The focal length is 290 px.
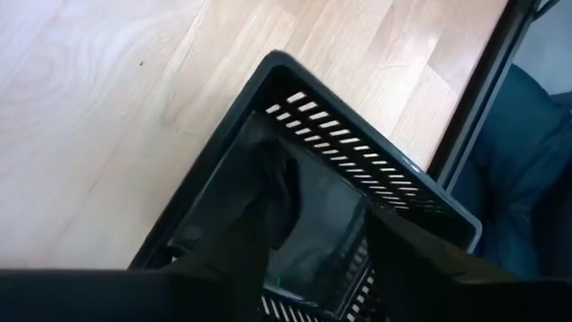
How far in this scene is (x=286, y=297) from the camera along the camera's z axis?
0.18 metres

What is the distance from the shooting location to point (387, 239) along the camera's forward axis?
86mm

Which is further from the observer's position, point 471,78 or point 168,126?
point 471,78

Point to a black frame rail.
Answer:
(483, 98)

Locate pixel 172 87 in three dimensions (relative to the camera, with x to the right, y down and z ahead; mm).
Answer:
(-58, -38, 143)

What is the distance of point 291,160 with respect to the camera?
6.86 inches

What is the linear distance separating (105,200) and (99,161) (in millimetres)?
19

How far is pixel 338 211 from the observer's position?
19.4 cm

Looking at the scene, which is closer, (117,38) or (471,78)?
(117,38)

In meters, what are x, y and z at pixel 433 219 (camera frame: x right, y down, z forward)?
(0.087, 0.034, 0.174)

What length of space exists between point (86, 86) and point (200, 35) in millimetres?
58

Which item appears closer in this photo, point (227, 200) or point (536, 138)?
point (227, 200)

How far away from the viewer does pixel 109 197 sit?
0.440 ft

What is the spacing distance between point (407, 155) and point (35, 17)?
238 mm

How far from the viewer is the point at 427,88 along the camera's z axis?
23.6 cm

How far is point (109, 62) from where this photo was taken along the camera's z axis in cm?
12.9

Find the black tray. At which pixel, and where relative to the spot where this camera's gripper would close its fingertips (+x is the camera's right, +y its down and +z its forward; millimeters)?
(315,199), offset (7, 3, 76)

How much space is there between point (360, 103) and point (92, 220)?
0.17m

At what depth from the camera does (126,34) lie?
0.432 ft
